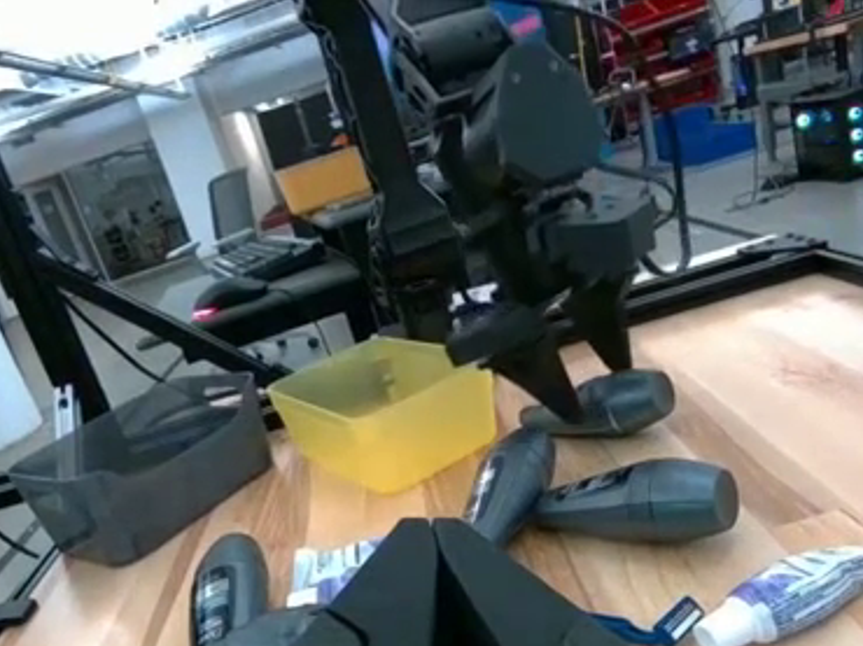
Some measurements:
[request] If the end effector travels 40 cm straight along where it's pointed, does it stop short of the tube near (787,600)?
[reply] no
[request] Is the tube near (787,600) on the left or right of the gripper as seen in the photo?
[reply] right
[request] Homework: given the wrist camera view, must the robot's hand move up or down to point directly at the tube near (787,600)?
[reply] down
